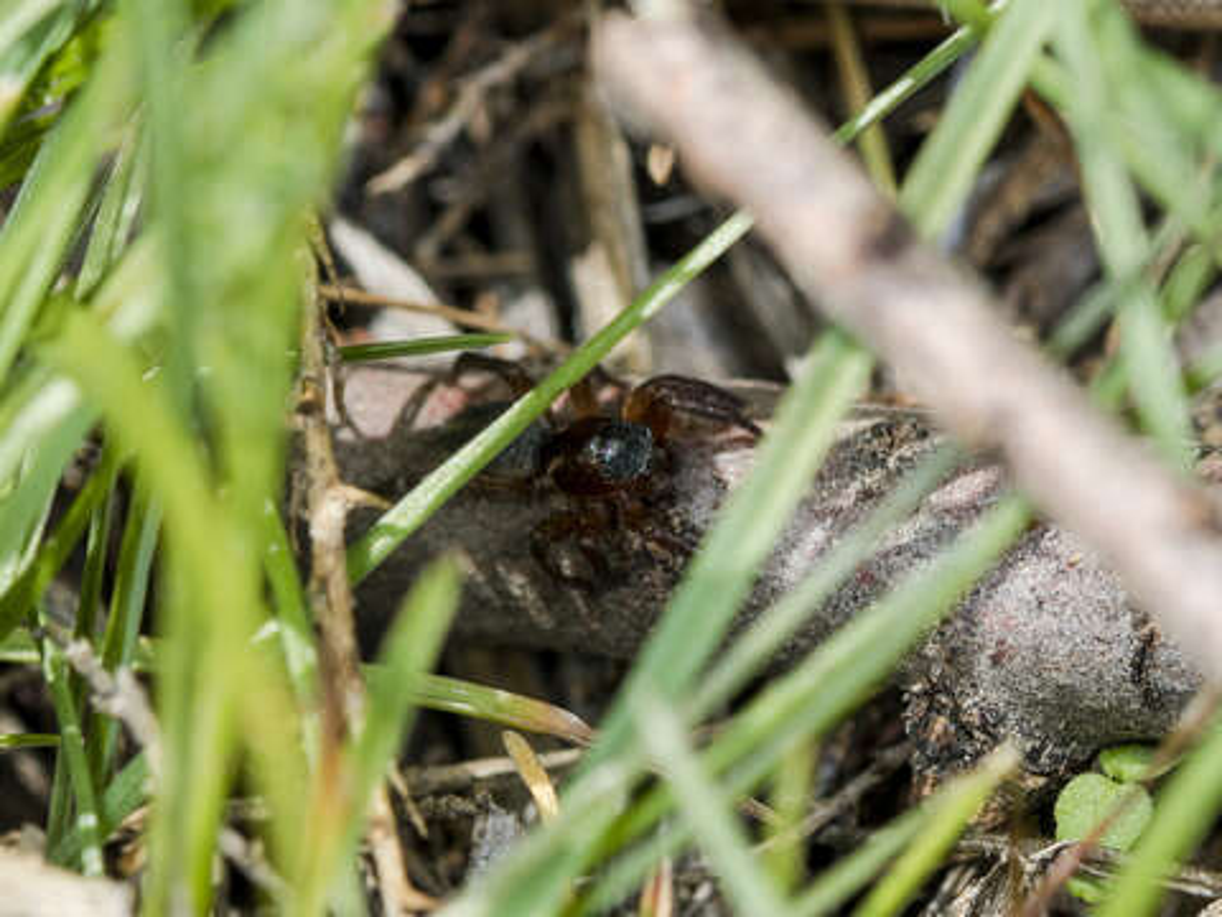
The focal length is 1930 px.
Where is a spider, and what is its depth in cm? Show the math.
Pixel: (607, 462)
Endpoints: (530, 533), (724, 390)
Span in the image = √((724 − 530)² + (533 − 390)²) = 241 px
Actual span ≈ 1.4 cm
Depth = focal length × actual span / span in the image = 1930 × 1.4 / 241 = 11.2 cm
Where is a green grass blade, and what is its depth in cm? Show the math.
Pixel: (533, 408)
Endpoints: (350, 571), (747, 220)
Span in the image = √((747 − 350)² + (571 − 220)²) = 530 px
Actual span ≈ 2.3 cm
Depth = focal length × actual span / span in the image = 1930 × 2.3 / 530 = 8.4 cm
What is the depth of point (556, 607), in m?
0.104
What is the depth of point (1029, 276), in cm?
12.6
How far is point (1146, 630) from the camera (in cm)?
8.9
